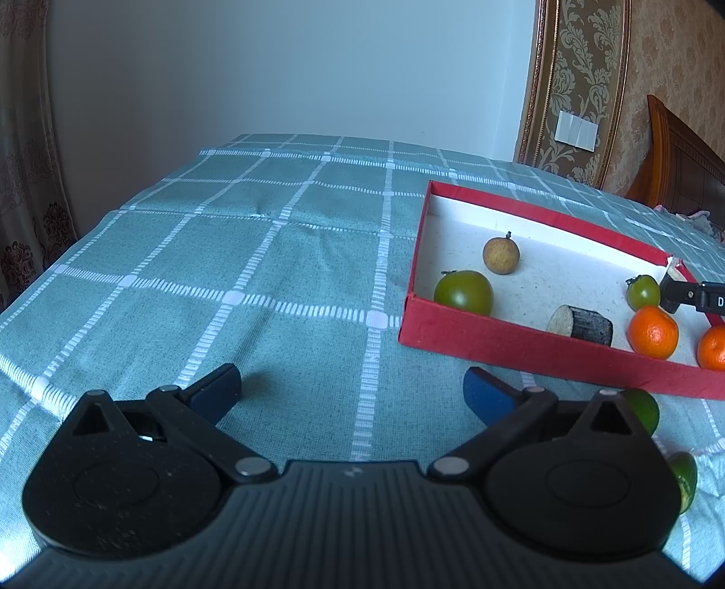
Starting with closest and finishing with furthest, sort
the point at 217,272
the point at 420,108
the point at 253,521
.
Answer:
the point at 253,521
the point at 217,272
the point at 420,108

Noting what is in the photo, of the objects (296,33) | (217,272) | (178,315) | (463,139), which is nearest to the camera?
(178,315)

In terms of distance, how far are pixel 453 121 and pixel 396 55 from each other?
0.227 m

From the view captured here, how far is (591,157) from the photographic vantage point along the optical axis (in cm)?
78.7

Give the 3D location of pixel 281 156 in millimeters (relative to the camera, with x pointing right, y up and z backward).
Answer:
(-103, 187, -454)

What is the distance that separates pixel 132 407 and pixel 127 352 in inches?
3.75

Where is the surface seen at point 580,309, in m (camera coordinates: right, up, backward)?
(0.129, -0.013, -0.159)

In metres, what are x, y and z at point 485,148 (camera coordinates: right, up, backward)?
(0.362, 0.378, -0.819)

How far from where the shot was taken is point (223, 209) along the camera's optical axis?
303 mm

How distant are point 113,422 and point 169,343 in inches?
4.20

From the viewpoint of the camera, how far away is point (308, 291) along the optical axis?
216 millimetres

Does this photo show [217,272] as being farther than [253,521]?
Yes

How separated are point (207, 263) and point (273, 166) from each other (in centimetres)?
23.8

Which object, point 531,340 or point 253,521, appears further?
point 531,340

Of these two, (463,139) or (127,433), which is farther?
(463,139)

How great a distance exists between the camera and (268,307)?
19.9 centimetres

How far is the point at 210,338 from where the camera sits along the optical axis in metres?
0.174

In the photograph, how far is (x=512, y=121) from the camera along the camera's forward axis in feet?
2.407

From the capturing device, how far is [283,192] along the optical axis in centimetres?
34.5

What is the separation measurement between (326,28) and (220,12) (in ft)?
0.819

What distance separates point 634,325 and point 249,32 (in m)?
0.841

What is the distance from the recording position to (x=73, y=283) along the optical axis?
0.200 m

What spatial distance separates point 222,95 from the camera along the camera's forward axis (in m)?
0.653
